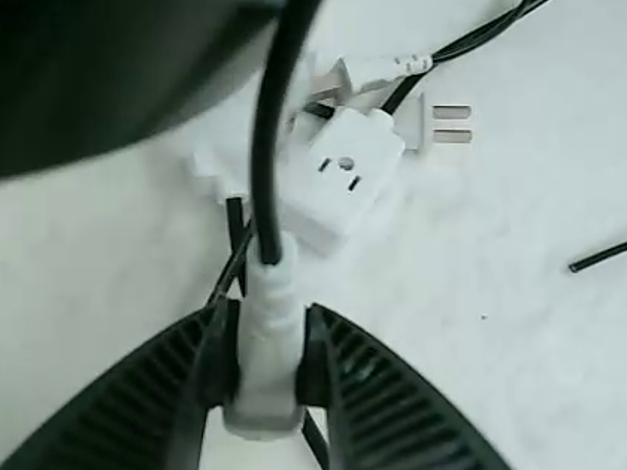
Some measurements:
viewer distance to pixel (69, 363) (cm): 21
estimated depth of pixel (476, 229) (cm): 25
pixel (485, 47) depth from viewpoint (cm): 30
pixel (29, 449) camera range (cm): 9
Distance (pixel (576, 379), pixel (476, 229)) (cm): 6
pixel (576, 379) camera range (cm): 23
